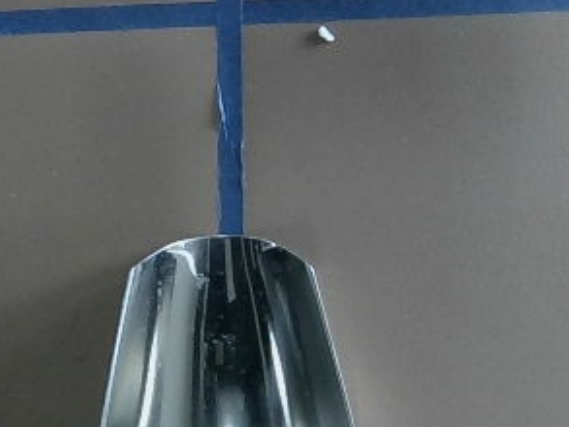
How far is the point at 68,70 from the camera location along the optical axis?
361 millimetres

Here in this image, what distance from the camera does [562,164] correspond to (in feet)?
1.177

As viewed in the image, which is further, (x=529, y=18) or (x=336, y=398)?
(x=529, y=18)

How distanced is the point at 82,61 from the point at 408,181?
0.140 metres

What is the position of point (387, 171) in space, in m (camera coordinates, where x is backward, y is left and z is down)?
(-0.359, -0.040, -0.016)

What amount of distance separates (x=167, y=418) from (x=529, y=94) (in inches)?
7.34

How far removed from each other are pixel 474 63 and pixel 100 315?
17.8 centimetres

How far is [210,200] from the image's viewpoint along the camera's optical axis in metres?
0.359

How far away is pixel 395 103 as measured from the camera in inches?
14.16

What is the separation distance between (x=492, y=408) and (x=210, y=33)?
18.4 centimetres

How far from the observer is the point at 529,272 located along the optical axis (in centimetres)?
35.7

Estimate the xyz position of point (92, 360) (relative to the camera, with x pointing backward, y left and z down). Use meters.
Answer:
(-0.357, 0.078, 0.059)

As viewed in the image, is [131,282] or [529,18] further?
[529,18]

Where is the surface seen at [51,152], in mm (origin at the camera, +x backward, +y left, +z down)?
(-360, 95, -25)

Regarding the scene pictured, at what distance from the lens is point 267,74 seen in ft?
1.182

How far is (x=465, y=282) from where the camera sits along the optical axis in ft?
1.172

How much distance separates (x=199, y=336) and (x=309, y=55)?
0.392 ft

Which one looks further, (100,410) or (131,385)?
(100,410)

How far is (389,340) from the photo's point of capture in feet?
1.172

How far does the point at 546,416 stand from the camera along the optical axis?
0.355m
